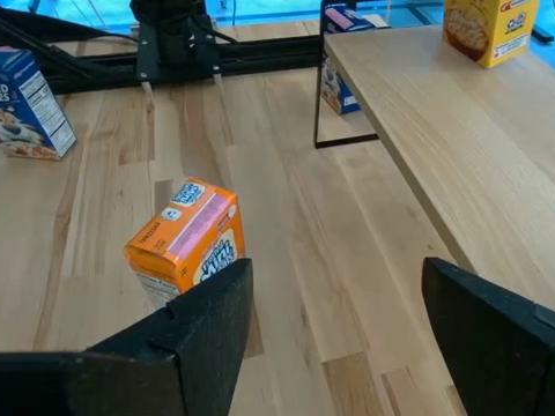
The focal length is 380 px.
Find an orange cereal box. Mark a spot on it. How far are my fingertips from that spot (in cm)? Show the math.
Where the fingertips would meet: pixel (342, 271), depth ≈ 10.9 cm
Orange cereal box: pixel (185, 236), depth ≈ 23.9 cm
Ahead = object depth − fingertip depth = 23.9 − 10.9 = 13.0 cm
Right of the fingertips ≈ -8.7 cm
Down from the fingertips ≈ 0.0 cm
Straight-line distance = √(ahead² + right² + down²) = √(13.0² + (-8.7)² + 0.0²) = 15.6 cm
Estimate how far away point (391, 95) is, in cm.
31.5
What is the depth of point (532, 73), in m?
0.343
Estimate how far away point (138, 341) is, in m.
0.061
